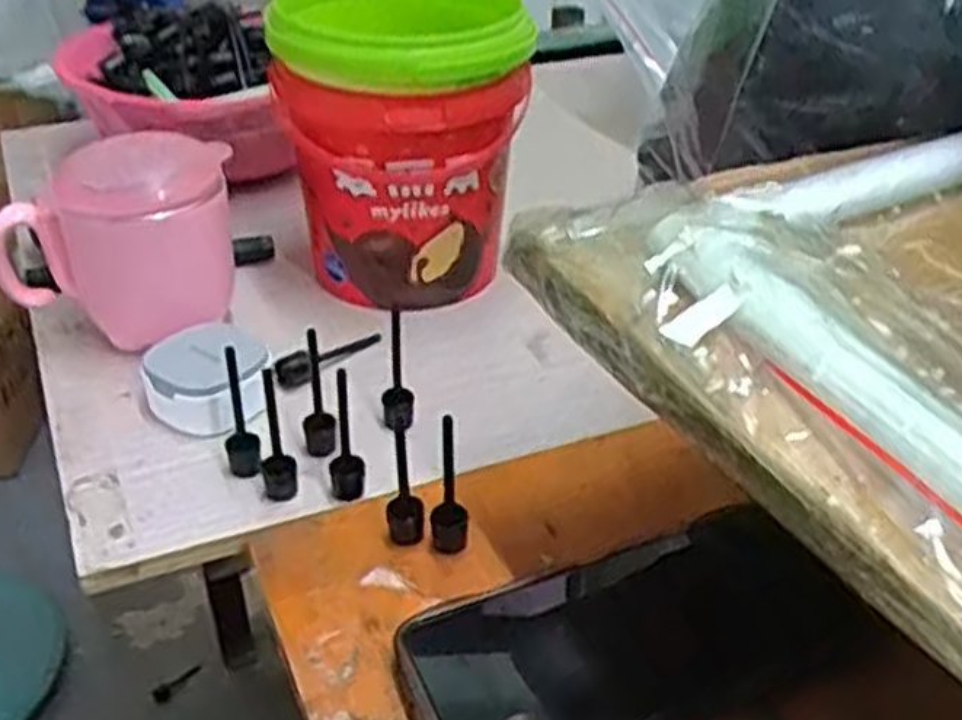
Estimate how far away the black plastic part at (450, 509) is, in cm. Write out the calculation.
Edges: (450, 414), (449, 555)
Real span ≈ 5.5 cm
Span in pixels = √((450 − 449)² + (555 − 414)²) = 141 px
Focal length ≈ 1060 px
Depth = focal length × real span ÷ span in pixels = 1060 × 5.5 ÷ 141 = 41.3 cm
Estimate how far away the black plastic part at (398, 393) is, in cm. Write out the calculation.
Edges: (397, 307), (397, 431)
Real span ≈ 5.7 cm
Span in pixels = 431 − 307 = 124 px
Depth = focal length × real span ÷ span in pixels = 1060 × 5.7 ÷ 124 = 48.7 cm
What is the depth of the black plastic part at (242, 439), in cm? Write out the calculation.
Edges: (233, 346), (233, 475)
Real span ≈ 5.5 cm
Span in pixels = 475 − 346 = 129 px
Depth = focal length × real span ÷ span in pixels = 1060 × 5.5 ÷ 129 = 45.2 cm
